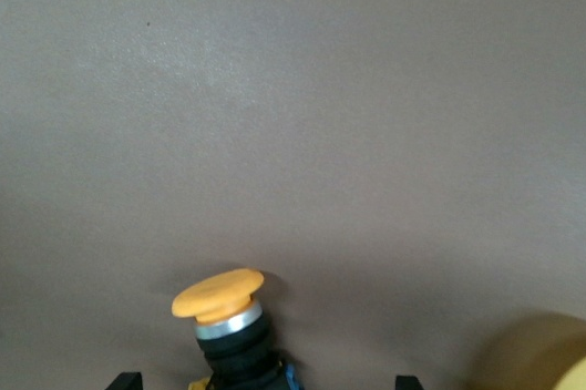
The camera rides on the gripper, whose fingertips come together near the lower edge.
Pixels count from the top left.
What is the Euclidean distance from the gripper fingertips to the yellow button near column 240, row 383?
0.013 metres
